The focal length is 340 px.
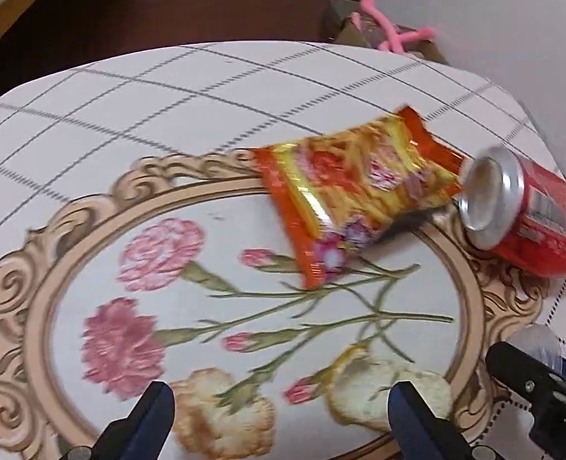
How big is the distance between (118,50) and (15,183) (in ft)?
3.540

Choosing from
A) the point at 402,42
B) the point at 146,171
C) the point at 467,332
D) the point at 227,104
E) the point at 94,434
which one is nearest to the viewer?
the point at 94,434

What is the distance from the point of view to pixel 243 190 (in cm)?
19.3

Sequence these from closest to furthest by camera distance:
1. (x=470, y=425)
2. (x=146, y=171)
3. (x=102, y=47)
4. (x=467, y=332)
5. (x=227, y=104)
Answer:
(x=470, y=425)
(x=467, y=332)
(x=146, y=171)
(x=227, y=104)
(x=102, y=47)

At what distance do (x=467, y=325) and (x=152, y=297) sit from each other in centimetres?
17.3

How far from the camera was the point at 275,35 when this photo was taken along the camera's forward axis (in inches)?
43.09

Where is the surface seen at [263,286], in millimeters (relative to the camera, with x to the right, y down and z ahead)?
(-10, 28, 167)

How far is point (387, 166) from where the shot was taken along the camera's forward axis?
180 millimetres

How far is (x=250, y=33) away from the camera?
42.74 inches

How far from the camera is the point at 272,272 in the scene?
17.1cm

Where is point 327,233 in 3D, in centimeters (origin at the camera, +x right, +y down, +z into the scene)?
(2.2, 0.2, 16.6)

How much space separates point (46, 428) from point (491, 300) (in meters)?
0.262

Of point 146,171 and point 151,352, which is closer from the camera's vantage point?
point 151,352

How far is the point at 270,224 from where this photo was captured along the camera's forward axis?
18.4 centimetres

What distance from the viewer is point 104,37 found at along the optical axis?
1.028 meters

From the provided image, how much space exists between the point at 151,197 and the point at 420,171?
0.146 meters

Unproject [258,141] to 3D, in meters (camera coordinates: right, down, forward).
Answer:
(-0.015, -0.058, 0.214)

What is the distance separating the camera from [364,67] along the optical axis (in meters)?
0.279

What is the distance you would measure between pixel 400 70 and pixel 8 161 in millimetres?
340

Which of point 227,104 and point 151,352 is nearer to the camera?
point 151,352

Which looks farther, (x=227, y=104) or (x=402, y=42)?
(x=402, y=42)

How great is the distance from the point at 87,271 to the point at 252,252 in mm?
90

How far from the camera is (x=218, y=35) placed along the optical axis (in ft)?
3.470
